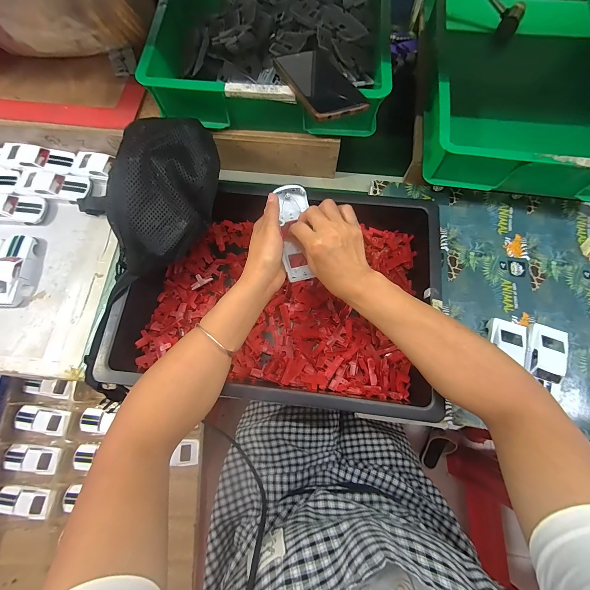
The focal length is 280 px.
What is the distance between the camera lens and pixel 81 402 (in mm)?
669

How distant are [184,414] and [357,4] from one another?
673 millimetres

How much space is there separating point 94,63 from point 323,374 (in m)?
0.68

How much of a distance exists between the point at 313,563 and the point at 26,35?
0.85 metres

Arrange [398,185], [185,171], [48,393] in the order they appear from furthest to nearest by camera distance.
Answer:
[48,393], [398,185], [185,171]

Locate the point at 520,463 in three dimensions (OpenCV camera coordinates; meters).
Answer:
(0.212, 0.159, 0.266)

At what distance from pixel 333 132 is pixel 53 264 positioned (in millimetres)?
537

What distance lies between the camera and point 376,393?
1.342ft

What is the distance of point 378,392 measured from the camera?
0.41 meters

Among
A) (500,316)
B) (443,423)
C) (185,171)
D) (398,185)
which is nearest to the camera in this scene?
(185,171)

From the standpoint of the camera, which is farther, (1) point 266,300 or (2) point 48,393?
(2) point 48,393

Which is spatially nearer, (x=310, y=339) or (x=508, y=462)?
(x=508, y=462)

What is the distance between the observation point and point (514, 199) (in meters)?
0.52

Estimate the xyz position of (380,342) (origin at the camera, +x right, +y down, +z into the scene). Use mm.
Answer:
(132, 74, 437)

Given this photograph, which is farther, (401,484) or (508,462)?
(401,484)

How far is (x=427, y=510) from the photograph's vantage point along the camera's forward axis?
440 mm

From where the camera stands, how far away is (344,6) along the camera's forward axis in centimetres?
47.0

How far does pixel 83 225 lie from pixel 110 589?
20.99 inches

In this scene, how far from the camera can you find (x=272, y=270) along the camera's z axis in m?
0.35

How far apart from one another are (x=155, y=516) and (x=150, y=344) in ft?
0.79

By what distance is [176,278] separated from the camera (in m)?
0.47

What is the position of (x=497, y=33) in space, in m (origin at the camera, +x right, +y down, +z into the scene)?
(0.400, -0.516, 0.556)

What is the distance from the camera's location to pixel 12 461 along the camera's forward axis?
626 mm
